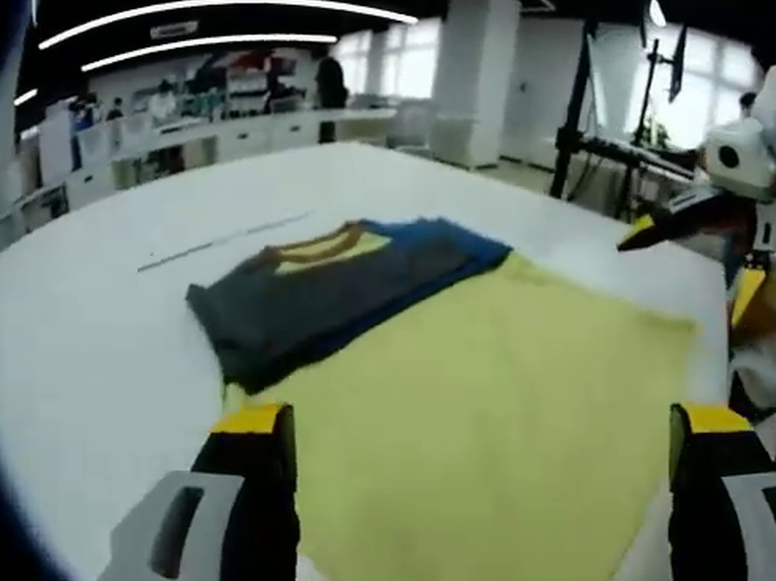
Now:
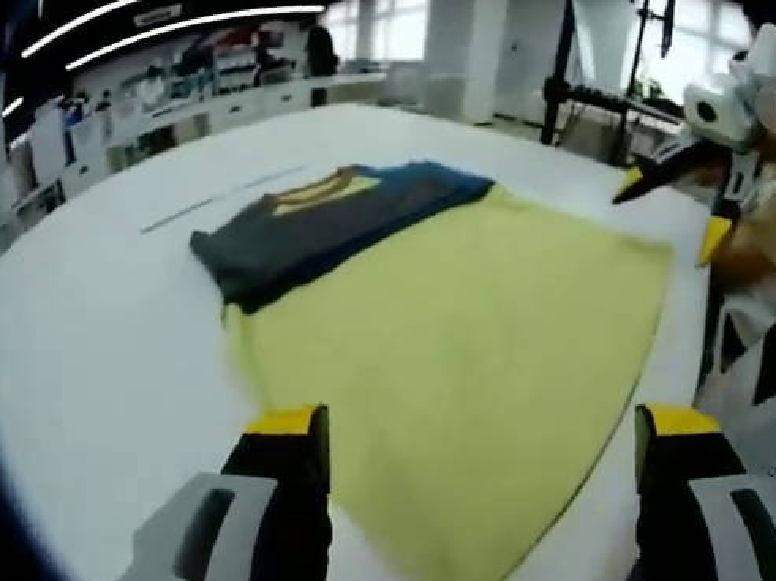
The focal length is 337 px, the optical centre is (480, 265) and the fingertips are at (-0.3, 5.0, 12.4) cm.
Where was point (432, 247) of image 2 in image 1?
[448, 325]
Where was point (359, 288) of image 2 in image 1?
[372, 375]
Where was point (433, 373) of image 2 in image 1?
[455, 477]
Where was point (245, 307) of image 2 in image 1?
[248, 387]
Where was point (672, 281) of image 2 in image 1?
[695, 365]
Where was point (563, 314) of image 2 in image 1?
[588, 410]
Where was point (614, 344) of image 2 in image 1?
[639, 439]
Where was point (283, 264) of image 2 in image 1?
[288, 341]
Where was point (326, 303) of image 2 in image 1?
[336, 387]
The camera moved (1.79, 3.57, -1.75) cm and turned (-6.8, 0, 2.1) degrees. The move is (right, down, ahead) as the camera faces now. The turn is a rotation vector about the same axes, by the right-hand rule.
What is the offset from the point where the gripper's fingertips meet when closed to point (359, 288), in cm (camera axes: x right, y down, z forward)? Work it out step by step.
Match in image 1: (372, 375)
Lens distortion: too large to triangulate
Depth by eye ~ 24.1 cm
Right of the camera ~ -9.1 cm
Down from the camera ~ 1.7 cm
From the fingertips = (right, down, depth) - fingertips = (-9.1, 1.7, 24.1) - (-0.3, 5.0, 12.4) = (-8.8, -3.3, 11.7) cm
Is that point where the fingertips would close? no
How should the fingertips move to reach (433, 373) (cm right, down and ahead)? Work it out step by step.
Match in image 1: (455, 477)
Lens distortion: too large to triangulate
Depth by eye ~ 19.0 cm
Right of the camera ~ -2.7 cm
Down from the camera ~ 6.4 cm
From the fingertips = (right, down, depth) - fingertips = (-2.7, 6.4, 19.0) - (-0.3, 5.0, 12.4) = (-2.4, 1.4, 6.6) cm
Is that point where the fingertips would close? no
